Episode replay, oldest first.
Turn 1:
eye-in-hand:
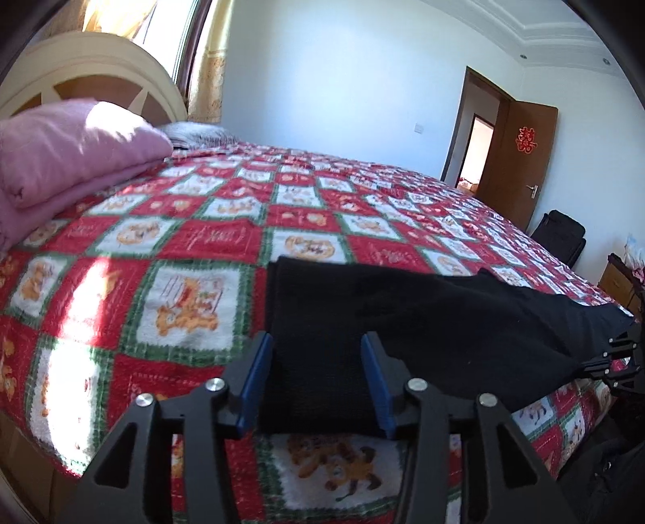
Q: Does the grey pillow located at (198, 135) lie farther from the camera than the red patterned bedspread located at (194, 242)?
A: yes
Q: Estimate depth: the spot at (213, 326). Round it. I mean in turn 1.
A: 6 inches
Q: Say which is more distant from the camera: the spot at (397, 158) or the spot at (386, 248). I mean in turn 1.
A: the spot at (397, 158)
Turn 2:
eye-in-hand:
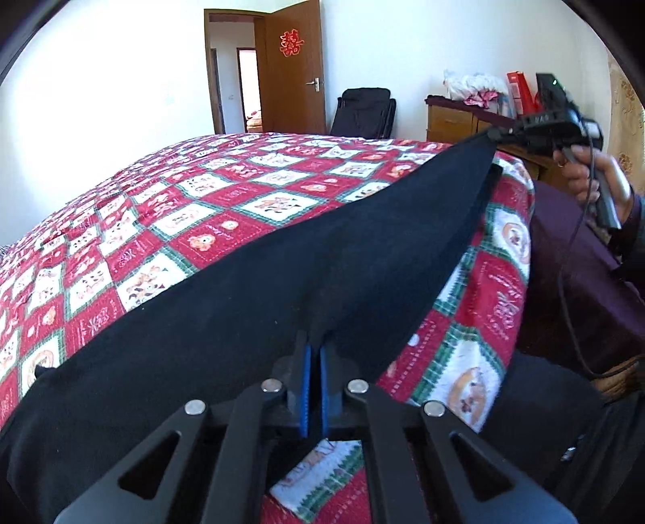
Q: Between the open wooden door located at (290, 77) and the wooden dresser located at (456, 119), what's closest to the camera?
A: the wooden dresser
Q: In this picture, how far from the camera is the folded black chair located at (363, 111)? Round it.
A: 73 inches
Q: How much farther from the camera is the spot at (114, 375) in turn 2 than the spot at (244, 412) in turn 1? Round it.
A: 2 inches
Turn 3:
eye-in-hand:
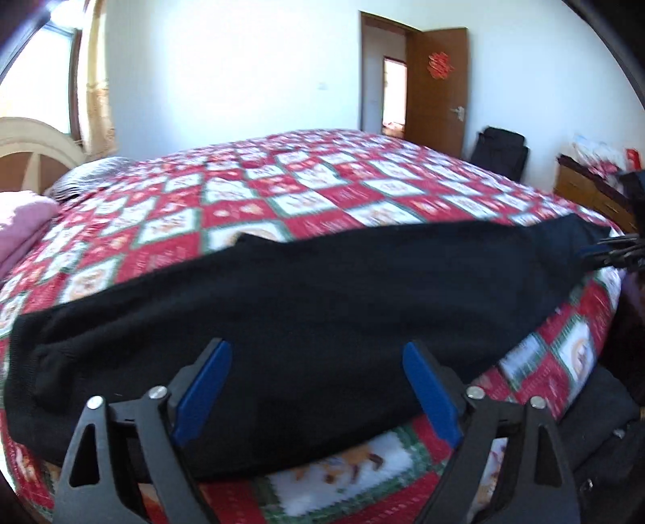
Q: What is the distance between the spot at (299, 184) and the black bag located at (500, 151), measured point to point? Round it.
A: 90 inches
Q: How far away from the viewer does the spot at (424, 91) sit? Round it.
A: 82 inches
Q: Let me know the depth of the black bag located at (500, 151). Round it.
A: 62 inches
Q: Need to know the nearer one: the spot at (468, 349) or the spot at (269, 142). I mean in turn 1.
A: the spot at (468, 349)
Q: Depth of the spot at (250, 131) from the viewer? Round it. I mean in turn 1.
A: 78 inches
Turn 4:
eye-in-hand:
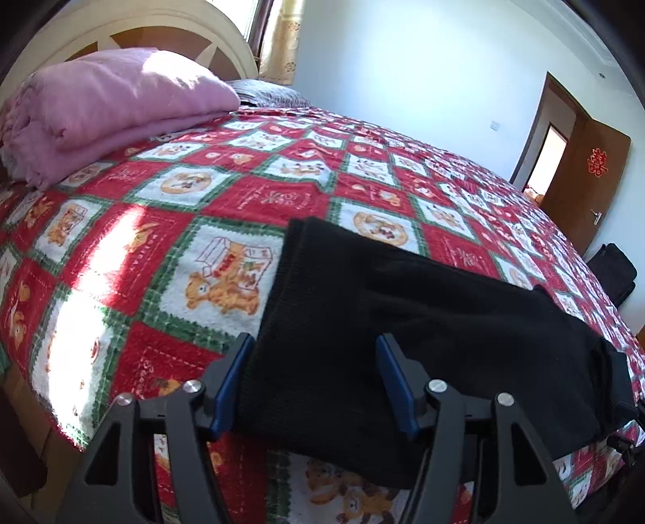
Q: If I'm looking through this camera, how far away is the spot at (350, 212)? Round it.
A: 9 inches
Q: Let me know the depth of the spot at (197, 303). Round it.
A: 5 inches
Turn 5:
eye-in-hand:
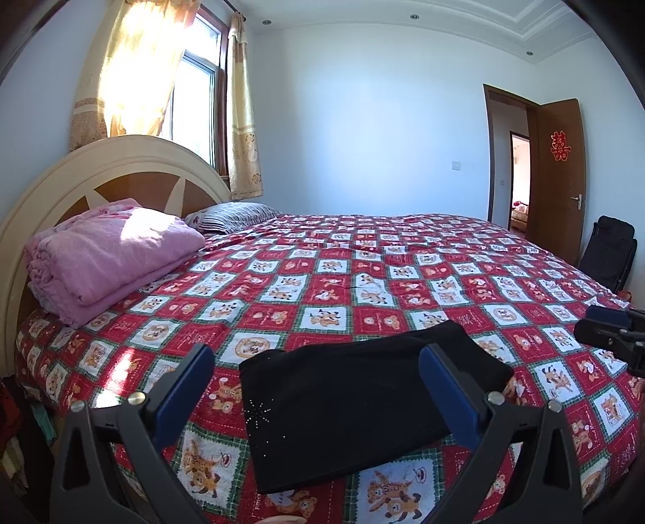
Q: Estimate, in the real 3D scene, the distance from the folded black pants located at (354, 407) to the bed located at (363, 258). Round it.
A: 21 inches
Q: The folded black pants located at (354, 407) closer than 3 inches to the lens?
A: no
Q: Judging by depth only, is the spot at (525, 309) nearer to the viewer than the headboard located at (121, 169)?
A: yes
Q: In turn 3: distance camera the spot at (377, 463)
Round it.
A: 4 inches
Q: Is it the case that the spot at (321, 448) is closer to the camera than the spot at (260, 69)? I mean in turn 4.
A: yes
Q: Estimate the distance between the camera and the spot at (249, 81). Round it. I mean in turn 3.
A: 66 inches
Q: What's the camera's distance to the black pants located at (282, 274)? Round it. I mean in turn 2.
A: 7 inches
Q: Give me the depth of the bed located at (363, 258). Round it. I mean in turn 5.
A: 28 inches
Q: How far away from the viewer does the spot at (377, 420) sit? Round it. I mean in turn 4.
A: 4 inches
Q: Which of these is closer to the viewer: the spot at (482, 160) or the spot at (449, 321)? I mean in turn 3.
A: the spot at (449, 321)
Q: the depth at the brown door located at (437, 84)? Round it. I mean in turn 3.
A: 74 inches
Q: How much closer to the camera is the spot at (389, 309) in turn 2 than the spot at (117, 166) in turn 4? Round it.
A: 2 inches
